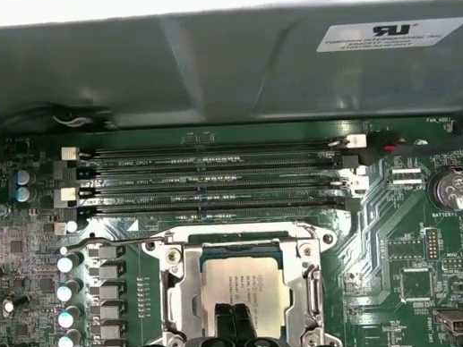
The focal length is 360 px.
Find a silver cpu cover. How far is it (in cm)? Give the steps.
Position in the image: (262, 266)
Opposite edges: (161, 294), (321, 287)
Size in pixels = √((321 − 161)² + (294 − 287)²) = 160 px
True size ≈ 8.2 cm
Depth = focal length × true size / size in pixels = 360 × 8.2 / 160 = 18.4 cm
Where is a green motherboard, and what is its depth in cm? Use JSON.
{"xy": [409, 257], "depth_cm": 18.5}
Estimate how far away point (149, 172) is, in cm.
19.1
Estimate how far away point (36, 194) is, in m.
0.194
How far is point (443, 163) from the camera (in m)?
0.187
